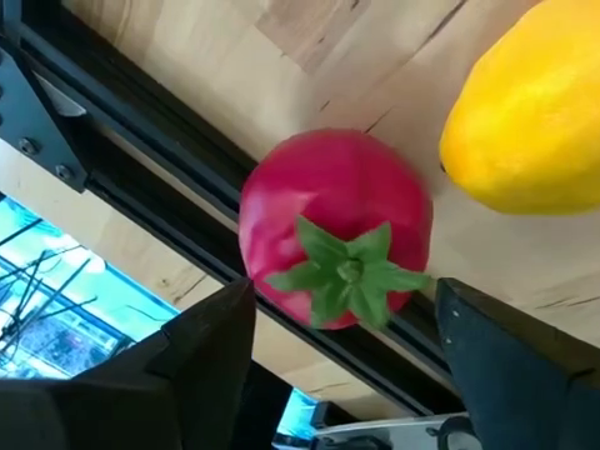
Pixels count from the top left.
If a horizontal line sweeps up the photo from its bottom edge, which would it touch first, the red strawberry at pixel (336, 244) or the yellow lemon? the red strawberry
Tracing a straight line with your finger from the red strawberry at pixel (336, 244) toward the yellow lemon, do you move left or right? right
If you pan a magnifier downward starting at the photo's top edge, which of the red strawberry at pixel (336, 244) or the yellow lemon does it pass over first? the yellow lemon
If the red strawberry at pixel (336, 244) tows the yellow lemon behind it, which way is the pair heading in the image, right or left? left
